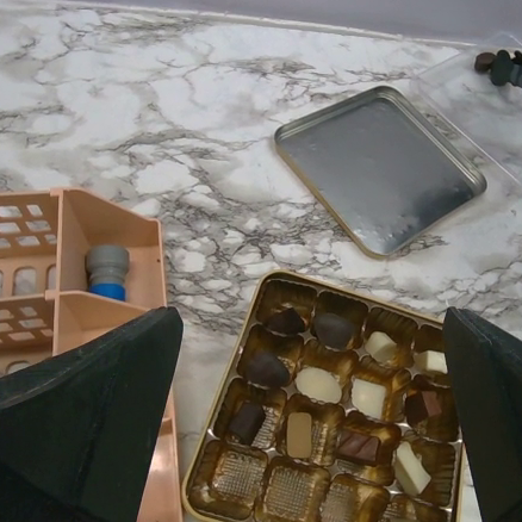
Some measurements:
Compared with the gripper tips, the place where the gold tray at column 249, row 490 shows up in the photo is lower.
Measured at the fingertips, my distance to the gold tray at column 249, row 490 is 9.5 inches.
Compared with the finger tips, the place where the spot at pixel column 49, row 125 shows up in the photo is higher.
